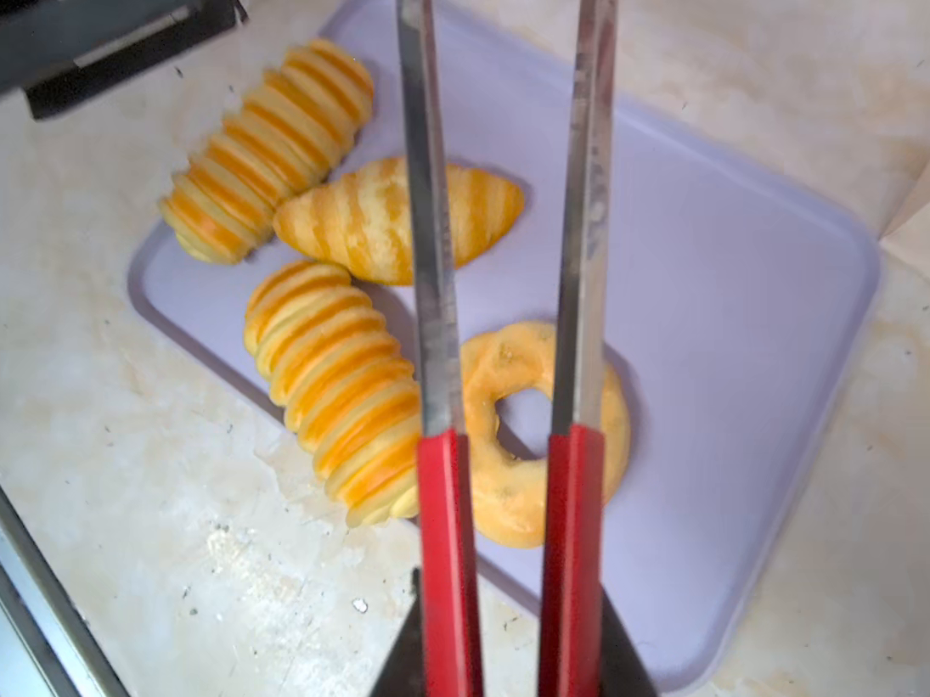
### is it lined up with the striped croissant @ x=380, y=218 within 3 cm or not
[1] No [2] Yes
[1] No

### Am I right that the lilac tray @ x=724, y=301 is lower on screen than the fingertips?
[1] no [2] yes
[1] no

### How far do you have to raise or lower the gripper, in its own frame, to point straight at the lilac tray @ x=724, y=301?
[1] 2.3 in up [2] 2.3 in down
[2] 2.3 in down

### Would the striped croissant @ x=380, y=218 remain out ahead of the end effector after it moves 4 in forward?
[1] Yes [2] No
[1] Yes

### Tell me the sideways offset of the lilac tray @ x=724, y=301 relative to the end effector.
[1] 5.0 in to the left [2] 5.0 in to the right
[2] 5.0 in to the right

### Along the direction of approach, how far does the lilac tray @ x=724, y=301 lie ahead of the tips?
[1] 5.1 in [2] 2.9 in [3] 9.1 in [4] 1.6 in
[3] 9.1 in

